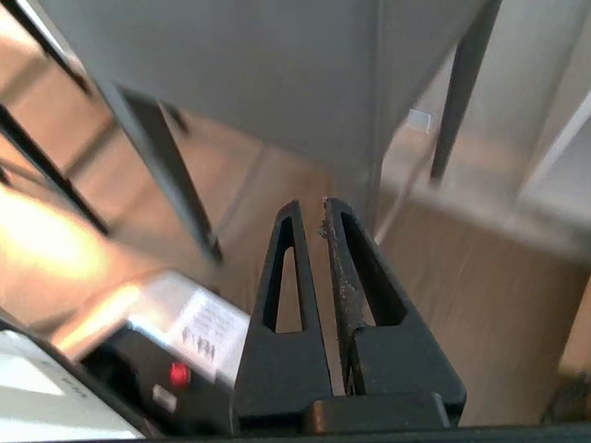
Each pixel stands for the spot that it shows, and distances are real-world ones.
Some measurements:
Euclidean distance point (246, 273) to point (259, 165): 30.2 centimetres
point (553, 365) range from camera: 74.0 centimetres
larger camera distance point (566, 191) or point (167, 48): point (566, 191)
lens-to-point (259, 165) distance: 105.8 centimetres
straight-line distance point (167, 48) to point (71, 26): 14.2 centimetres
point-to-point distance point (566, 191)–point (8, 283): 130.4 centimetres
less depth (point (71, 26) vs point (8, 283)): point (71, 26)
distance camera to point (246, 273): 91.9 centimetres
